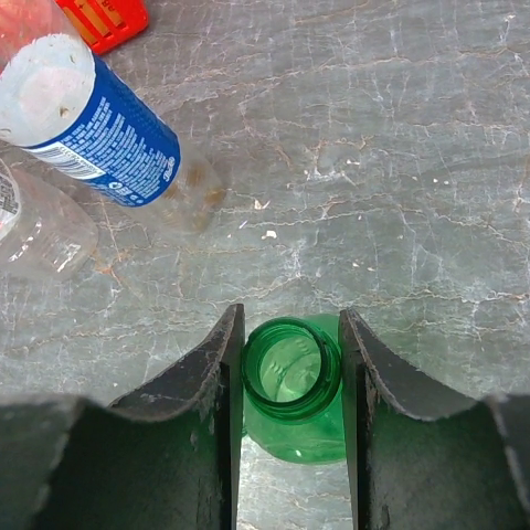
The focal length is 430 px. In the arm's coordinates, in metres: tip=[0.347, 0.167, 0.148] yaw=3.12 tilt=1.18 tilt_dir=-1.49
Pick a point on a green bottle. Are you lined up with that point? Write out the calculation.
Green bottle: pixel (294, 387)
Spot straight below the gripper: (294, 317)
Error right in the image: about 0.003 m
Error up in the image: about -0.023 m
Image right, in the arm's axes = (cos(yaw), sin(yaw)) = (cos(3.12), sin(3.12)) = (-1.000, 0.022)
Image up, in the arm's axes = (-sin(yaw), cos(yaw)) = (-0.022, -1.000)
Move = error right * image right + error up * image up = 0.003 * (-1.000, 0.022) + (-0.023) * (-0.022, -1.000) = (-0.002, 0.023) m
Target = tip + move = (0.347, 0.167) + (-0.002, 0.023) = (0.345, 0.190) m
Distance to move = sqrt((-0.002)^2 + 0.023^2) = 0.023 m
Lined up (within 0.02 m)? 0.023 >= 0.02, so no
